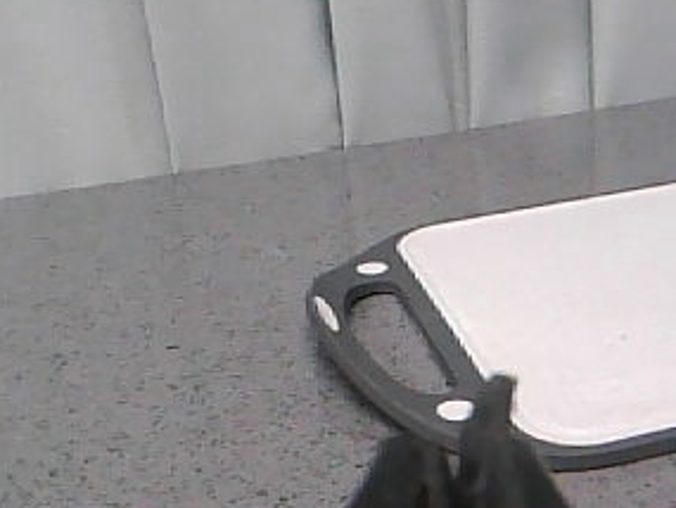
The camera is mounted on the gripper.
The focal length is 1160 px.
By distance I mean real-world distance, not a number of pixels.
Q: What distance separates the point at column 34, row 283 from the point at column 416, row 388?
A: around 10 inches
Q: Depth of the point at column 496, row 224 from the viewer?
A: around 25 inches
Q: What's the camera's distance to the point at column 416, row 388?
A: around 19 inches
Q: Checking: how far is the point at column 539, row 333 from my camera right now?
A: around 20 inches
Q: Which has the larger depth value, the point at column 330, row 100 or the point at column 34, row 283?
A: the point at column 330, row 100
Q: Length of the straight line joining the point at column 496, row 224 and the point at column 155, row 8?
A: around 11 inches
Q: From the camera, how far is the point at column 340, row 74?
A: around 31 inches
